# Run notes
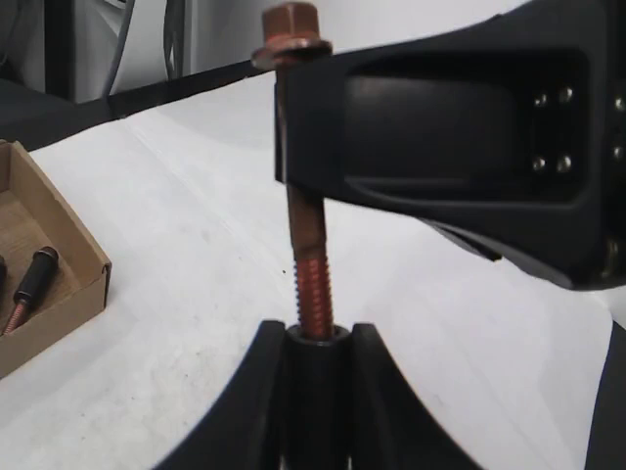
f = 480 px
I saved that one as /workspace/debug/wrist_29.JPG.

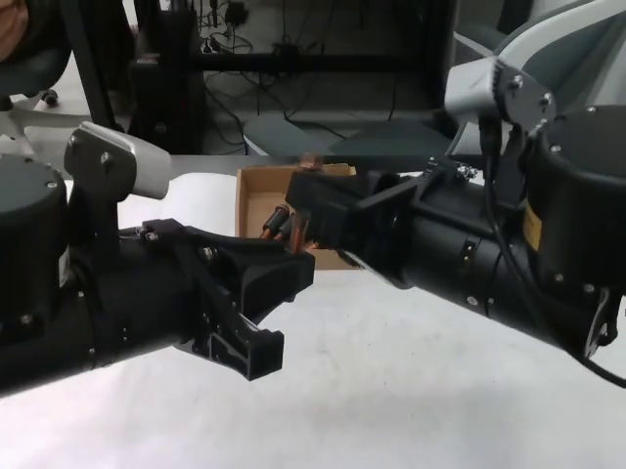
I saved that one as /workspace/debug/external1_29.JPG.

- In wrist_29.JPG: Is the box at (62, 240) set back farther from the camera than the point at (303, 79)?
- Yes
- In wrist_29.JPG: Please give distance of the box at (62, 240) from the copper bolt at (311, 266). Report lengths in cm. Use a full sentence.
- A string stretched from the box at (62, 240) to the copper bolt at (311, 266) would measure 31.6 cm.
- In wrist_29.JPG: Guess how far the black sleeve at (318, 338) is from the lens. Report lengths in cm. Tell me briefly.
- The depth of the black sleeve at (318, 338) is 10.2 cm.
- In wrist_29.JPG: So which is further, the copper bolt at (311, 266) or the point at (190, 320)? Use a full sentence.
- Checking the copper bolt at (311, 266) against the point at (190, 320), the farther from the camera turns out to be the point at (190, 320).
